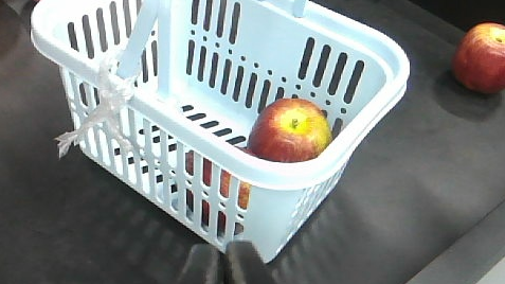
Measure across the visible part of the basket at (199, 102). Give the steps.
Actual size: about 25.2 cm
Edges: (98, 164), (344, 16)
Size in the image = sqrt((344 - 98)^2 + (164 - 16)^2) = 287 px
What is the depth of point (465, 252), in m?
0.385
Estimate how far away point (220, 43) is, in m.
0.525
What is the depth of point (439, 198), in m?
0.509
